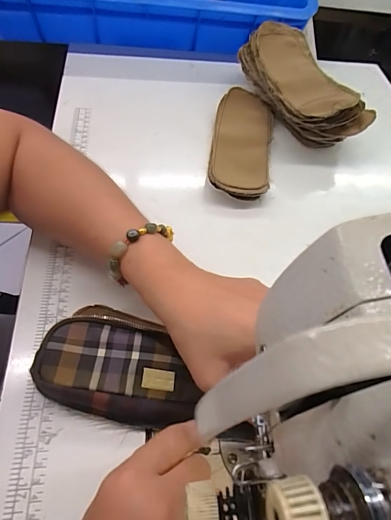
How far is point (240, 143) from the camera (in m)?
0.455
